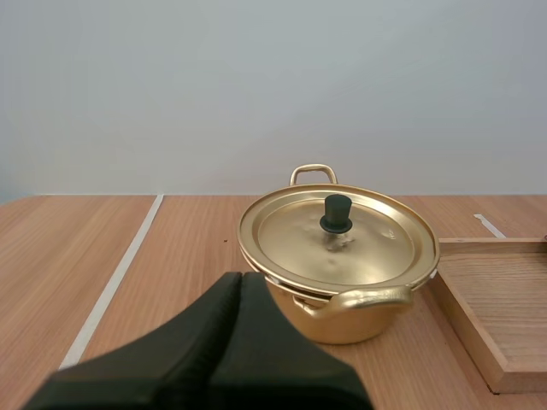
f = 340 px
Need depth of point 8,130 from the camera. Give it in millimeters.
440 millimeters
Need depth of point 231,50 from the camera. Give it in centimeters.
40.1 centimeters
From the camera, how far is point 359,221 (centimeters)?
30.2 centimeters
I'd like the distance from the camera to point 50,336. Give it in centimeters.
27.5 centimeters
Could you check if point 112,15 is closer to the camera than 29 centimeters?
no
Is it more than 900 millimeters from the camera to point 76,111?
no
